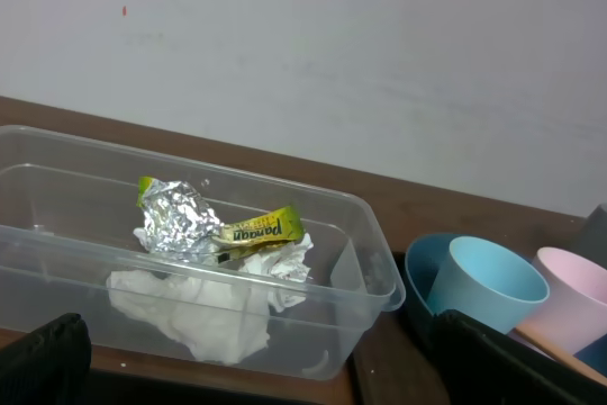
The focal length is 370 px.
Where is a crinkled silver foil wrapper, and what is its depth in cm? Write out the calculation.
Position in the image: (183, 223)
Edges: (143, 215), (220, 226)
Apparent size = √((220 - 143)² + (226 - 215)²) = 78 px
Actual size ≈ 6.7 cm
Depth = focal length · actual size / apparent size = 370 · 6.7 / 78 = 31.8 cm
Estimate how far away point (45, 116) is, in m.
0.542
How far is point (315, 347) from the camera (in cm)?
24.8
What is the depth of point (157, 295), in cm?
22.4
